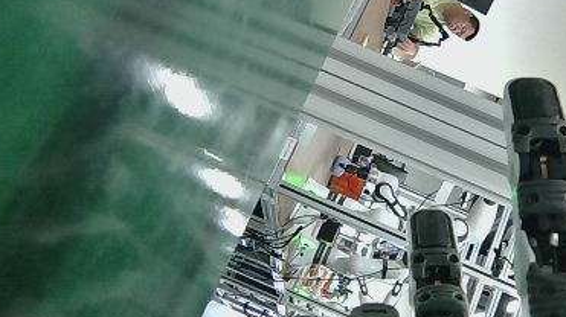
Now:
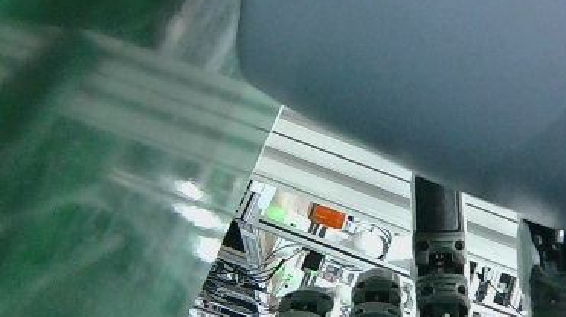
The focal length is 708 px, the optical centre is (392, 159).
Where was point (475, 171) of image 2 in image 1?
moved
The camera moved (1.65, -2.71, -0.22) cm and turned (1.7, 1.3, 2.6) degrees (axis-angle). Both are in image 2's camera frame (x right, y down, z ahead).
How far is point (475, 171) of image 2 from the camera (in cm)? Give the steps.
Same point in image 1: it moved, so can't triangulate
Estimated depth ~ 13.5 cm
